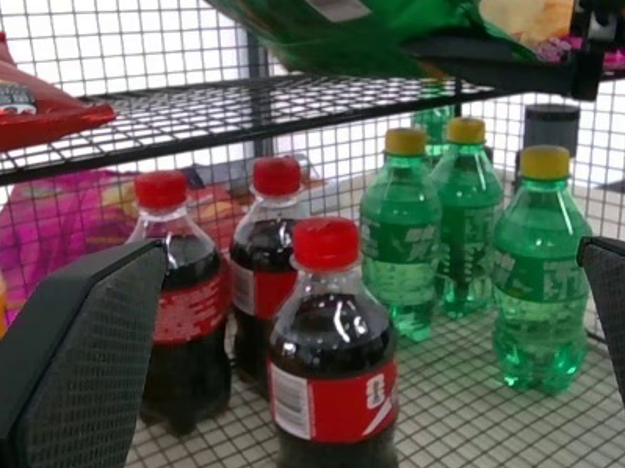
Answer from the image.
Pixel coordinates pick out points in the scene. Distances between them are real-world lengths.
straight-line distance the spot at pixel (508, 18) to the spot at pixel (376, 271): 19.5 cm.
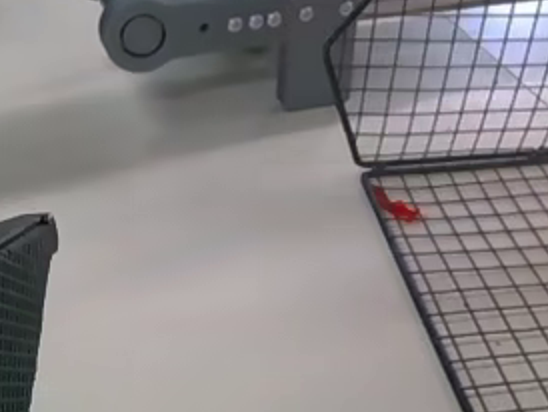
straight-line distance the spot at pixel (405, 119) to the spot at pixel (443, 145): 2.9 cm.
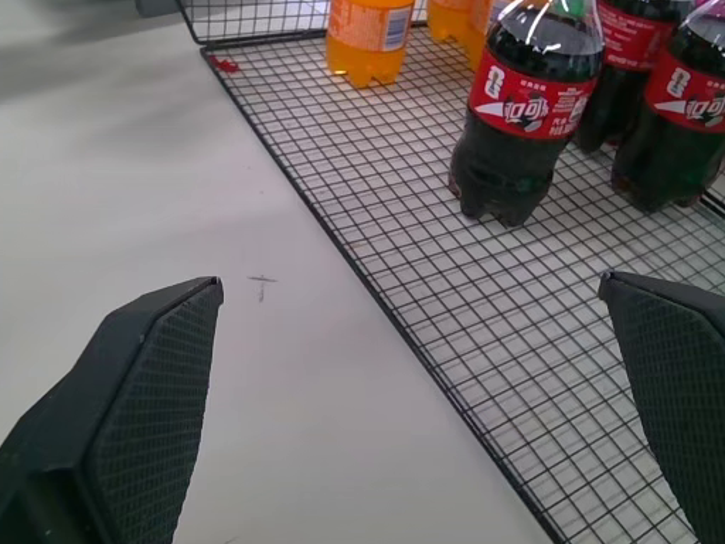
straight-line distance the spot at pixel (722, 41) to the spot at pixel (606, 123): 9.4 cm.
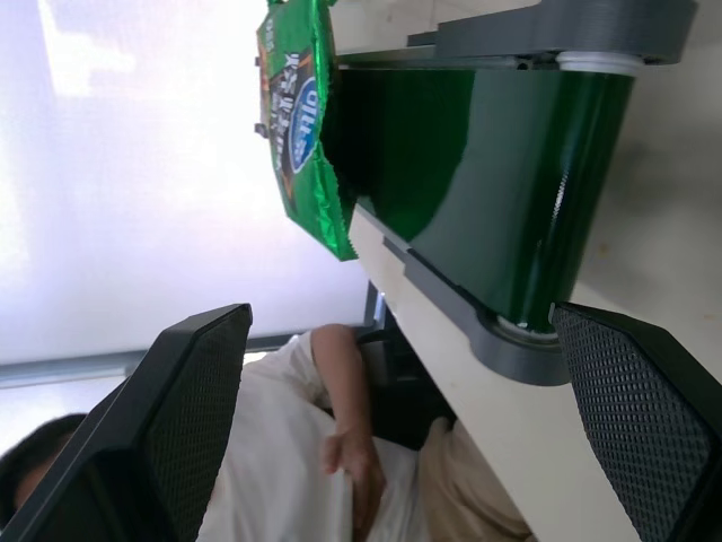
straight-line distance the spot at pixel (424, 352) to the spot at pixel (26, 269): 92.9 cm.
